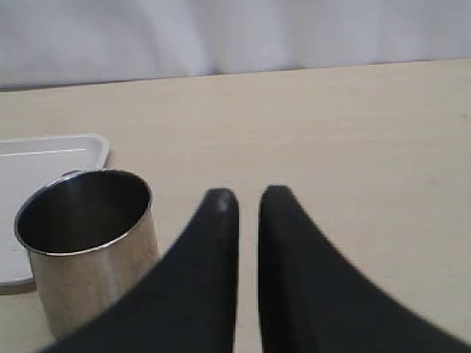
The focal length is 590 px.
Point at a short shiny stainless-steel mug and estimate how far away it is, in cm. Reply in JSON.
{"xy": [87, 227], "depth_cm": 40.9}
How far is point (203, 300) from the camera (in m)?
0.074
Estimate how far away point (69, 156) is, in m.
0.572
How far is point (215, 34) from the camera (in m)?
0.700
